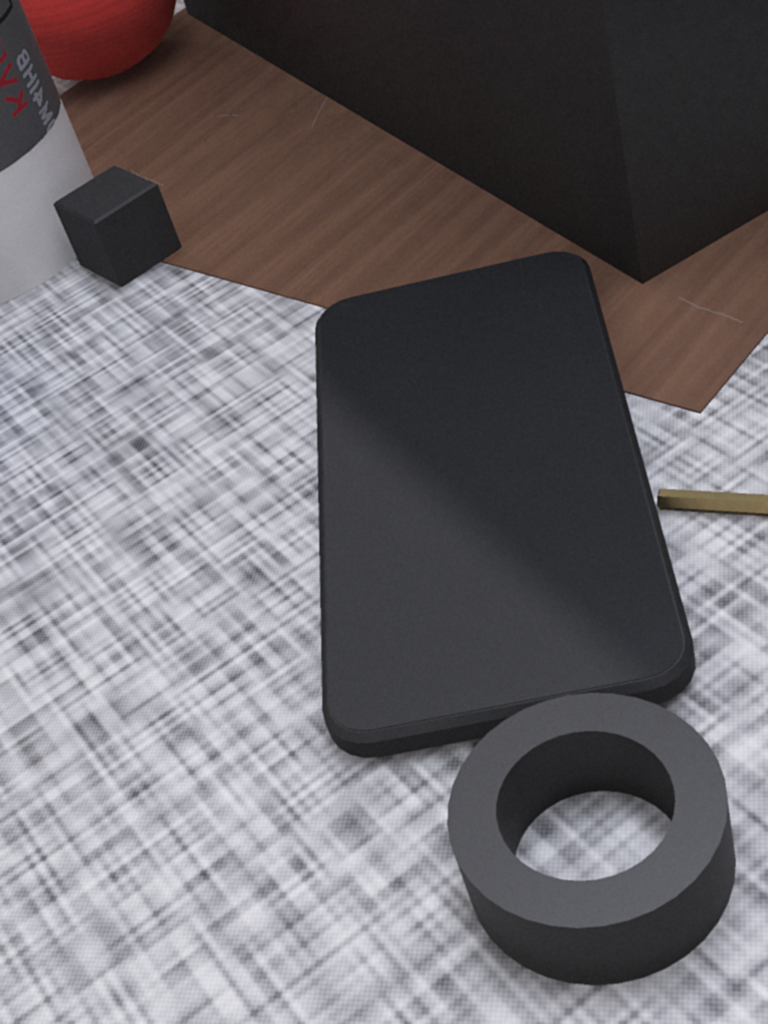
The distance between the lens and the cube seen at [118, 225] is 455 mm.
The phone seen at [483, 511] has a depth from the camera of 338 mm.
The distance between the lens and pixel [132, 785] is 315 mm.
